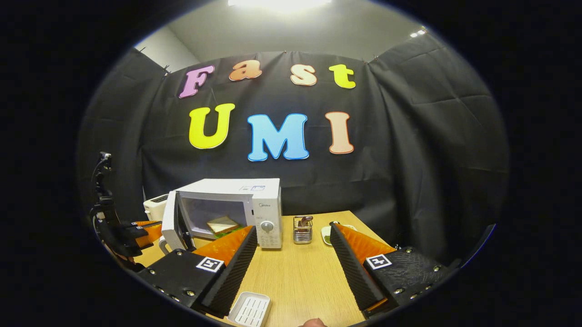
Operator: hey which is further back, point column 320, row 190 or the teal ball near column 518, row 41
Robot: This image doesn't seem to have a teal ball in it.
